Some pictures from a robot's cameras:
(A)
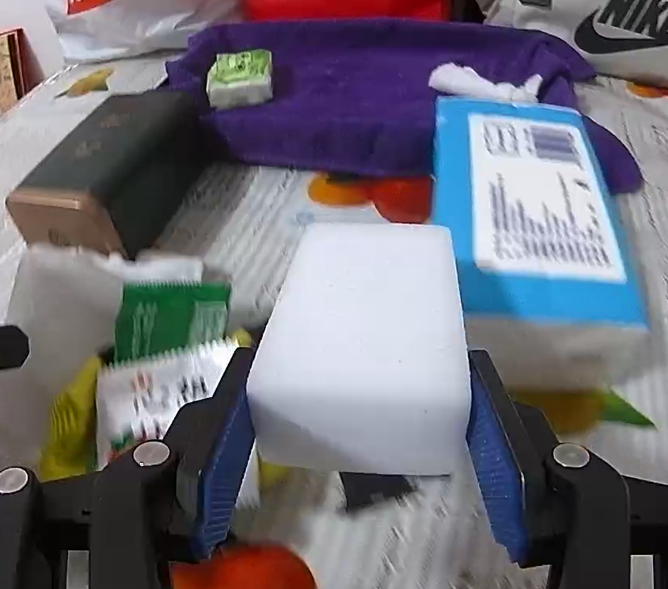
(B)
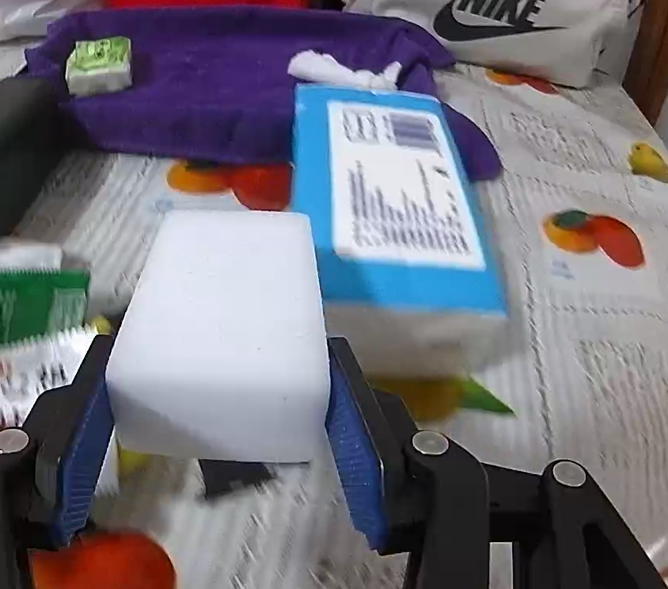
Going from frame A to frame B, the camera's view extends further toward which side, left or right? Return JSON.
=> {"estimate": "right"}
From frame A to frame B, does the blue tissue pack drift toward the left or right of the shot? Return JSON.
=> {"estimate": "left"}
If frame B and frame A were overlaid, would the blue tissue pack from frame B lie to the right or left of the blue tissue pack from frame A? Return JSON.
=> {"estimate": "left"}
